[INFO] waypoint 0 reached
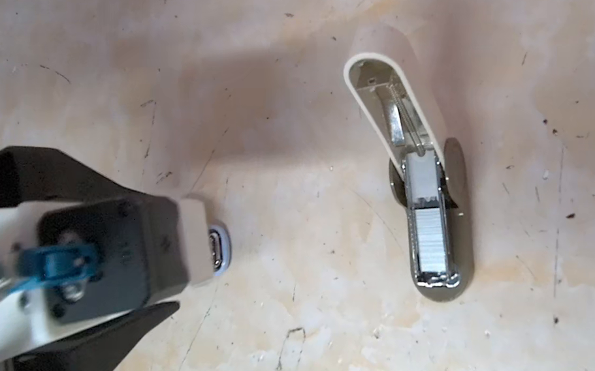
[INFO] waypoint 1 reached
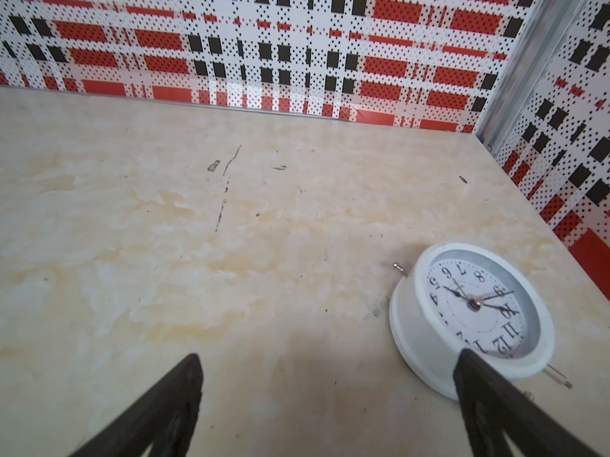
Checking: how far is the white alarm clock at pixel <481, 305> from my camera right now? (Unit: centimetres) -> 14.8
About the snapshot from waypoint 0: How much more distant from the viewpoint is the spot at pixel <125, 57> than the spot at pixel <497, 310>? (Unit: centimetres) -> 16.0
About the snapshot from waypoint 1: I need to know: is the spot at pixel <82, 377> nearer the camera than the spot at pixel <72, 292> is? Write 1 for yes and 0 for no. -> 1
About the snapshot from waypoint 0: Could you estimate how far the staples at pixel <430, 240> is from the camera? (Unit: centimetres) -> 18.0
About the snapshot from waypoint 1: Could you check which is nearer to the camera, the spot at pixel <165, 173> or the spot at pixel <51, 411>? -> spot at pixel <51, 411>
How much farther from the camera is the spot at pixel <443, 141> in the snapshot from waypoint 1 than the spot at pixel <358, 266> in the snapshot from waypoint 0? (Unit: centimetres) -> 15.7
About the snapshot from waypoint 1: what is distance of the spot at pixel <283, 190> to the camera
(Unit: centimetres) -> 28.2
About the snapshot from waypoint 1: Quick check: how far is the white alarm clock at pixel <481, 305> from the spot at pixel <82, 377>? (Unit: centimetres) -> 23.8
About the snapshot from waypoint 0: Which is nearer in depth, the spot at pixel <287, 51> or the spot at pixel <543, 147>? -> spot at pixel <543, 147>
